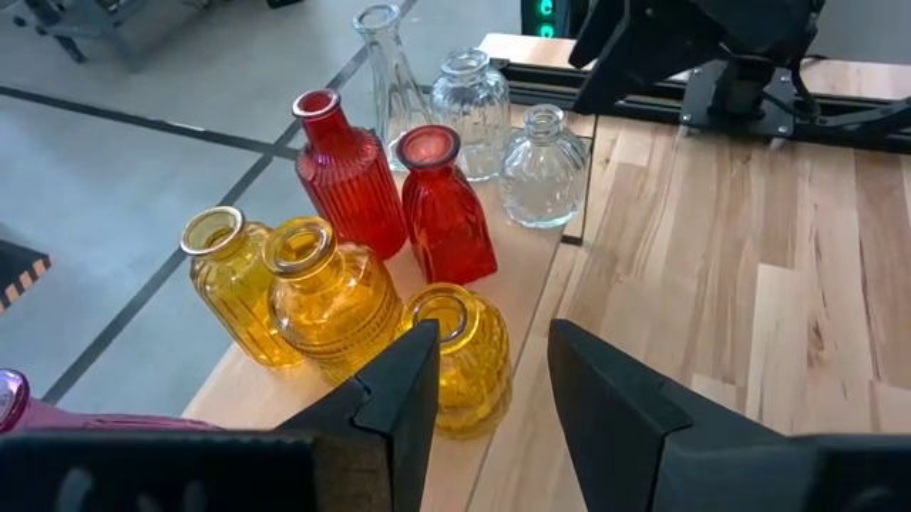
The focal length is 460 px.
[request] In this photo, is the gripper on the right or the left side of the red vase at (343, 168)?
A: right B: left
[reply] A
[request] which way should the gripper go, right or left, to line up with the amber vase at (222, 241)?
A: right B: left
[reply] B
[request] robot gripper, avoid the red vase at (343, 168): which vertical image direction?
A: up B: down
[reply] B
